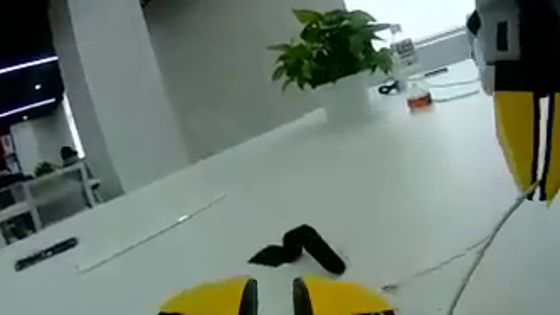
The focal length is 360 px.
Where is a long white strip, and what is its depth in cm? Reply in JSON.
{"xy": [36, 105], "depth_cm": 473.0}
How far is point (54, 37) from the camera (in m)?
2.964
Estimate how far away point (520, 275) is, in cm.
15.5
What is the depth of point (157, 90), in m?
3.051
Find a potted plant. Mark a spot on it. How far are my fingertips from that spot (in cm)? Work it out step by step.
Where the fingertips would meet: at (261, 251), depth ≈ 12.4 cm
Potted plant: at (330, 59), depth ≈ 100.3 cm
Forward = object depth - fingertip depth = 100.3 - 12.4 = 87.9 cm
Right of the fingertips ≈ 18.1 cm
Down from the fingertips ≈ -20.6 cm
Straight-line distance = √(forward² + right² + down²) = √(87.9² + 18.1² + (-20.6)²) = 92.1 cm
